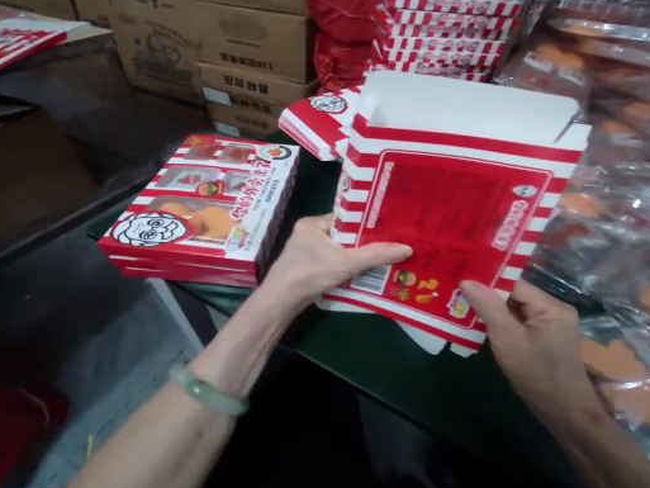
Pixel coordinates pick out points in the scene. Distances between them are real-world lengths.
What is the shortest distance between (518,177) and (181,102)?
1.913 meters

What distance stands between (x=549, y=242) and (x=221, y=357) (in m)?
0.367

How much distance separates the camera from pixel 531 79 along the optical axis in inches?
20.54

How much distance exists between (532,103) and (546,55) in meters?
0.513

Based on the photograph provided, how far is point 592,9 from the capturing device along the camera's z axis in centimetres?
47.1

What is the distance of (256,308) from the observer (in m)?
0.295

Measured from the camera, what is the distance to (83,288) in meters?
1.270

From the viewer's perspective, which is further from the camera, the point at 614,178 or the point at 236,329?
the point at 614,178

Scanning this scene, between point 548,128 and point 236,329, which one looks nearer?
point 548,128

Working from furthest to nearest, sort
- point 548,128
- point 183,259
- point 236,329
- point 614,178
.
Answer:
point 614,178 → point 183,259 → point 236,329 → point 548,128

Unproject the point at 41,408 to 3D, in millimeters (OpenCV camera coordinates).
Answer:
(-579, 437, 925)

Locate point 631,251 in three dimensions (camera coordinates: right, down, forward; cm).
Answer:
(32.0, 1.0, 41.1)

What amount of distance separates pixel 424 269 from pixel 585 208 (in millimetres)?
317

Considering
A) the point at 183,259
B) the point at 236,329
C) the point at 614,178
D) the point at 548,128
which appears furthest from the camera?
the point at 614,178

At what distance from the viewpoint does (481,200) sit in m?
0.245

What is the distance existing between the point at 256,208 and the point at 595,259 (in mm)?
362

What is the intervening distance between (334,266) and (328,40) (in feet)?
4.200

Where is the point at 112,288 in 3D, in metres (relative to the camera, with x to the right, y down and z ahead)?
(-0.649, 0.171, 1.287)

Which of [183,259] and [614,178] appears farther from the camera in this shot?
[614,178]

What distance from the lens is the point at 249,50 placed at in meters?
1.326

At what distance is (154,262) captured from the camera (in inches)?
13.98

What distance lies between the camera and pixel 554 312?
266 millimetres

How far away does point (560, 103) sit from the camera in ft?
0.686
